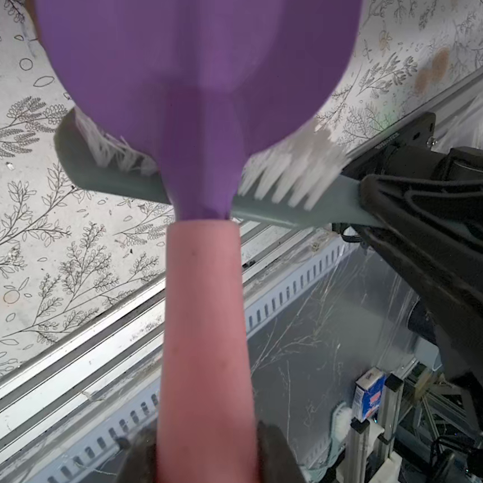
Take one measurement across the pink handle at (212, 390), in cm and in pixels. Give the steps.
Real size ≈ 1.9 cm
Opposite edges: (160, 389), (251, 392)
Apparent size = sqrt((251 - 160)^2 + (392 - 389)^2) = 91 px
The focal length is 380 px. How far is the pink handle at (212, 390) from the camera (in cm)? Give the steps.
Distance = focal length * real size / apparent size = 380 * 1.9 / 91 = 7.9 cm
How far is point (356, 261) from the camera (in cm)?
50.6
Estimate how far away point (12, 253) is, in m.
0.228
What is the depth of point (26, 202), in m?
0.223
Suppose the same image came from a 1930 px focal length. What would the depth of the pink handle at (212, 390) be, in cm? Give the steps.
Distance = focal length * real size / apparent size = 1930 * 1.9 / 91 = 40.3 cm
